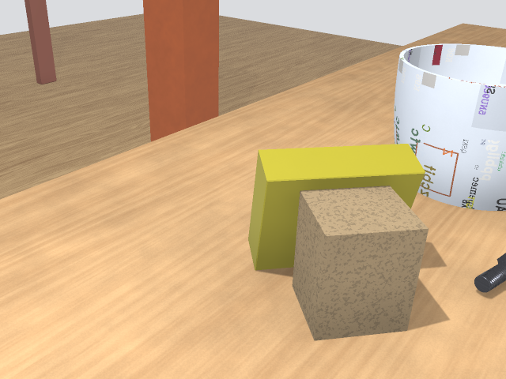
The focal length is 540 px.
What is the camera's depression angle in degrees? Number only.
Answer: 27
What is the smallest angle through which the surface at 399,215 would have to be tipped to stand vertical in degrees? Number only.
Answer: 90
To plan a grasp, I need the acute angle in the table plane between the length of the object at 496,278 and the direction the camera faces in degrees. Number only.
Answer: 52
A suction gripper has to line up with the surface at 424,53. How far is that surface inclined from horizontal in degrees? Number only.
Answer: 89
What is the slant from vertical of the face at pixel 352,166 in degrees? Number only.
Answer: 74
